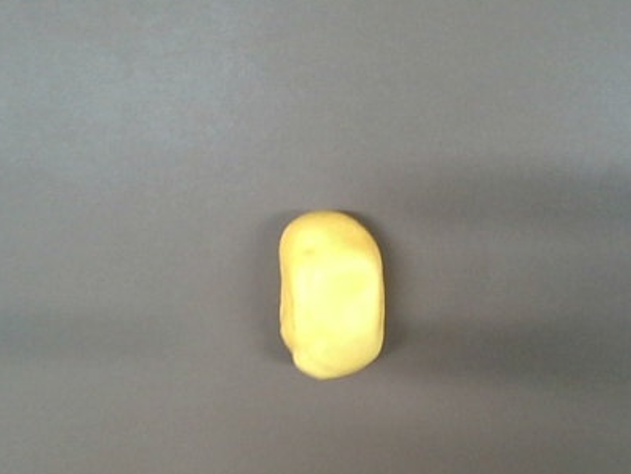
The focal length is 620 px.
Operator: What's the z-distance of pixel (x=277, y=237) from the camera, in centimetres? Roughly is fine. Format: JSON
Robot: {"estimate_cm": 36}
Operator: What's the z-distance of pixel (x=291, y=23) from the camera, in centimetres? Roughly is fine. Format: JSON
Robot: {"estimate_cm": 34}
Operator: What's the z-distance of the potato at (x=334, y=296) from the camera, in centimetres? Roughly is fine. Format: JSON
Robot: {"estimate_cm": 32}
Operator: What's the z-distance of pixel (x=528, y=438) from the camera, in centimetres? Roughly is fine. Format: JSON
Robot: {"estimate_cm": 37}
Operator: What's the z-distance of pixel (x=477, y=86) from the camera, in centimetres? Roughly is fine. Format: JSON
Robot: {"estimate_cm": 34}
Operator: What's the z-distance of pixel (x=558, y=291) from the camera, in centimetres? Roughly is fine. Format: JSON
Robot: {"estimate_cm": 35}
